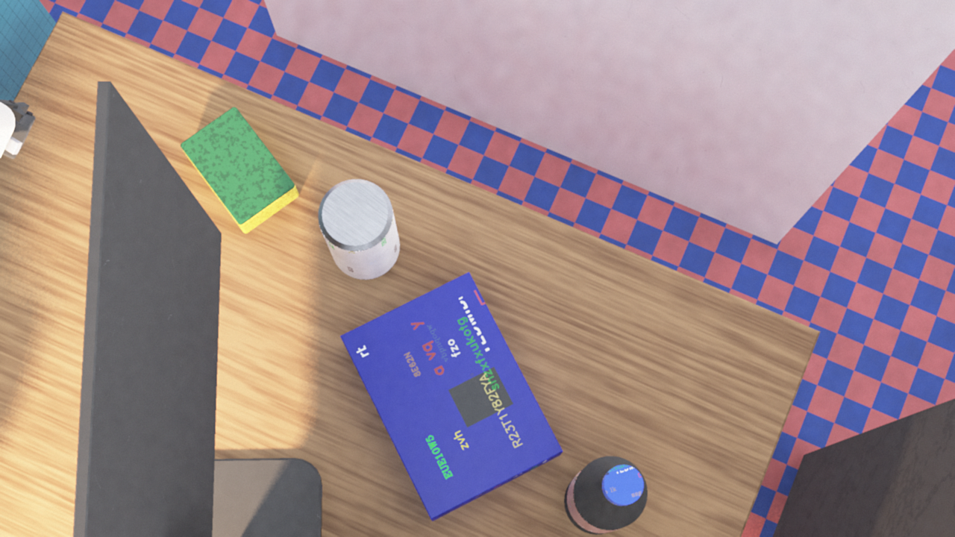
- the can at (359,228) vs the bottle at (606,495) nearer: the bottle
- sensor-to-box at (451,396) distance: 1.21 meters
- the sponge at (239,169) z-depth: 1.26 meters
